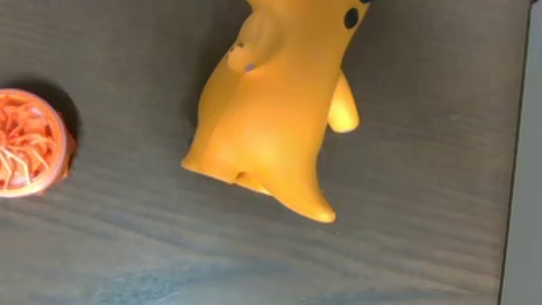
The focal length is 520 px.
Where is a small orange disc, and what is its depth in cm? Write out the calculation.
Pixel: (13, 143)
Endpoints: (12, 89), (12, 196)
Apparent size = 196 − 89 = 107 px
Physical size ≈ 5.1 cm
Depth = focal length × physical size / apparent size = 520 × 5.1 / 107 = 24.8 cm
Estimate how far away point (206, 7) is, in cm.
28.2
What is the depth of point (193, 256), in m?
0.281
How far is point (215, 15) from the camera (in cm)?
28.3
